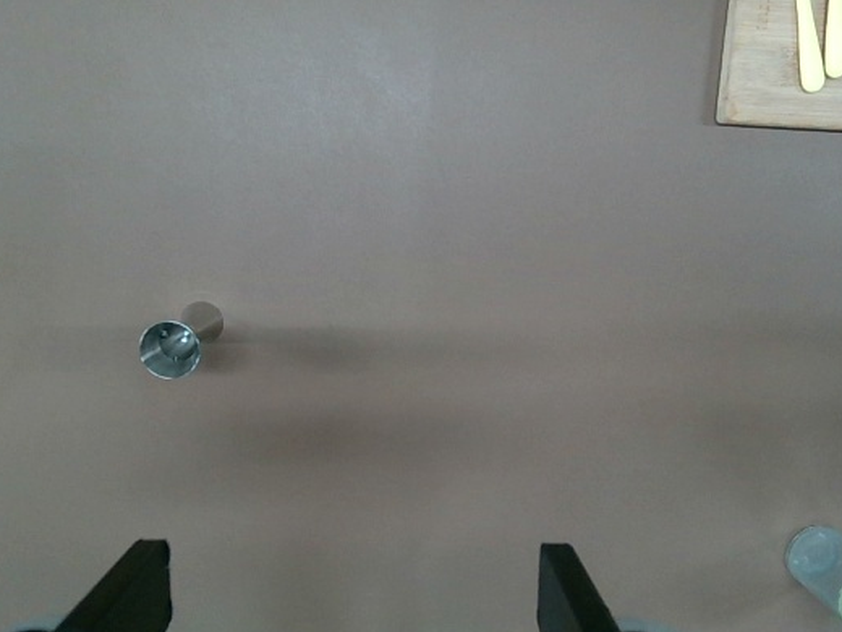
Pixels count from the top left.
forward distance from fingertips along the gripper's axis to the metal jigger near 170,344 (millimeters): 355
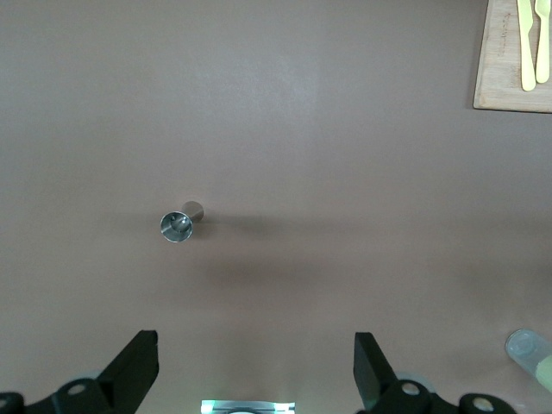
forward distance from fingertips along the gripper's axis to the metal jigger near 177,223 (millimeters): 351
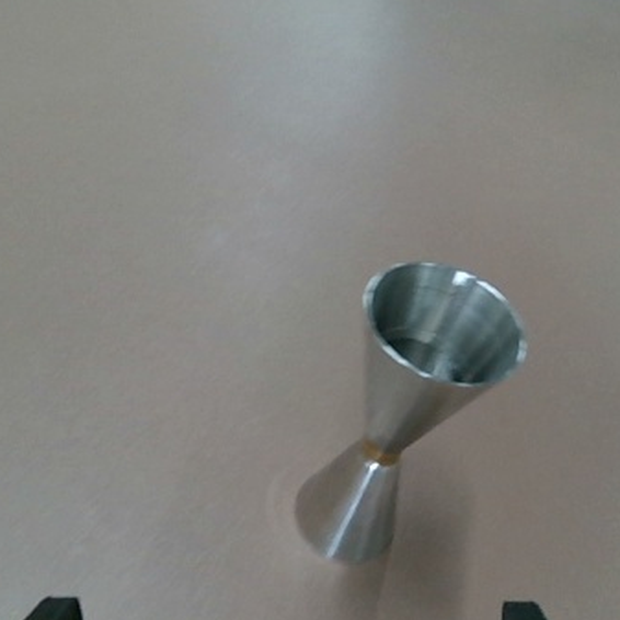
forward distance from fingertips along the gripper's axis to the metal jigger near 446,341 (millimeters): 64
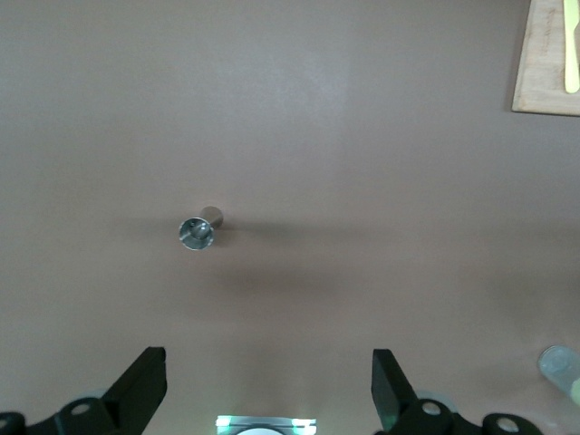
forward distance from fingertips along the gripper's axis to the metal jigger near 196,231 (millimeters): 344
